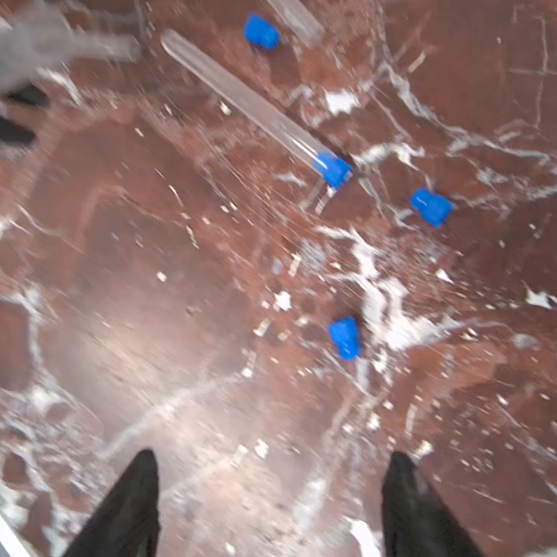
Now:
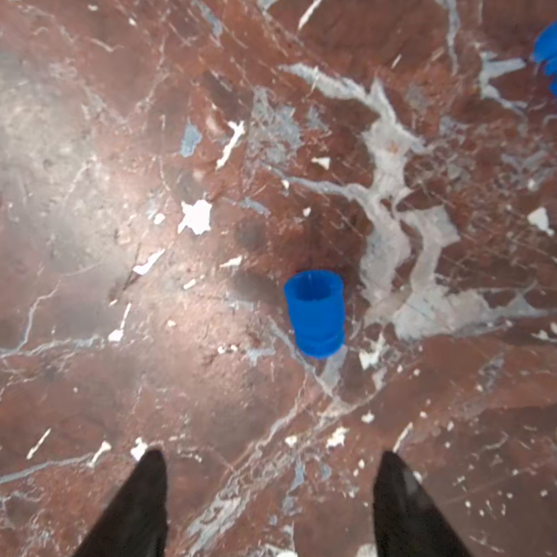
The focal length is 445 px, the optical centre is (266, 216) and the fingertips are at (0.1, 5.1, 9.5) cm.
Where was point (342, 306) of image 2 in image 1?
[358, 336]
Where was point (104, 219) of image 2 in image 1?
[240, 309]
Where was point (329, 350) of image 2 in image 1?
[357, 363]
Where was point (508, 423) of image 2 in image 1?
[469, 396]
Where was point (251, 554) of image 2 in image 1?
[337, 528]
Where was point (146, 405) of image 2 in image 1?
[264, 416]
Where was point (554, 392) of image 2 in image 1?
[487, 371]
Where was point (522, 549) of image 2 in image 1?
[513, 497]
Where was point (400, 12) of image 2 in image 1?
[356, 201]
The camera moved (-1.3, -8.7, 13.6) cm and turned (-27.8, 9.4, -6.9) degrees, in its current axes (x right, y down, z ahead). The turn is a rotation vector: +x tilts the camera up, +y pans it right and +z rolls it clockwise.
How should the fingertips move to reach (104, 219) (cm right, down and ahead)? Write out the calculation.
In image 1: (240, 309)
Lens distortion: small, but non-square pixels can throw off triangulation
Depth: about 13.0 cm
Right of the camera = (x - centre x) * depth / focal length = (104 - 266) * 13.0 / 445 = -4.7 cm
Down from the camera = (y - centre y) * depth / focal length = (219 - 216) * 13.0 / 445 = 0.1 cm
Offset = (right, down, depth) - fingertips = (-4.7, 0.1, 13.0) - (0.1, 5.1, 9.5) = (-4.8, -5.0, 3.5) cm
If I closed now, would that point be between the fingertips? no
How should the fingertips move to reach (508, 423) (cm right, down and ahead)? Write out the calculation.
In image 1: (469, 396)
Lens distortion: small
Corrected for the turn = (469, 396) rotated by (27.8, -9.4, 6.9) degrees = (366, 184)
Parallax in y = 184 - 423 = -239 px
Pixels from centre = 184 - 216 = -32 px
Depth = (focal length * move down - pixels from centre * move ahead) / parallax = (445 * (-8.7) - (-32) * 13.6) / (-239) = (-3871.5 - (-435.2)) / (-239) = -3436.3 / (-239) = 14.4 cm
Right of the camera: about 7.9 cm
Down from the camera: about 6.2 cm
Offset = (right, down, depth) - fingertips = (7.9, 6.2, 14.4) - (0.1, 5.1, 9.5) = (7.8, 1.1, 4.9) cm
If I closed now, would that point be between the fingertips? no
